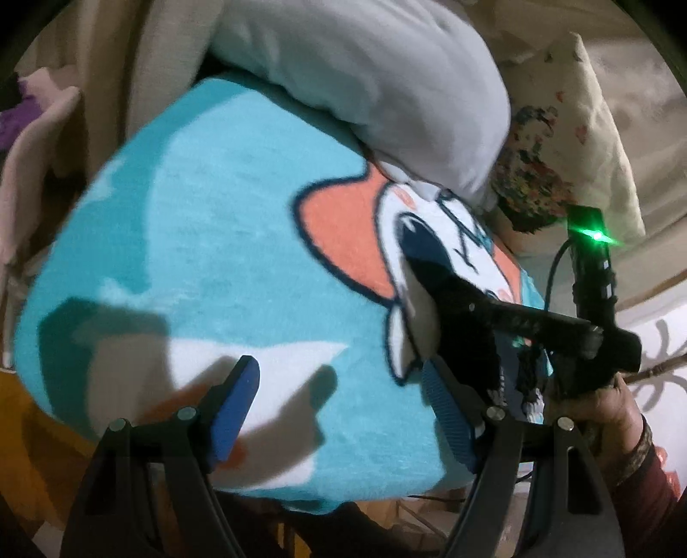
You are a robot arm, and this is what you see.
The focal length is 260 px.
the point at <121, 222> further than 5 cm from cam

Yes

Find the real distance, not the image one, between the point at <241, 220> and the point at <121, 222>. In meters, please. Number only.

0.083

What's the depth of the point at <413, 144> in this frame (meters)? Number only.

0.217

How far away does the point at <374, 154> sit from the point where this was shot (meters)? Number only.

0.244

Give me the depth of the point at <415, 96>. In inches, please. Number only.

6.7

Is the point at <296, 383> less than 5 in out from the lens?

No

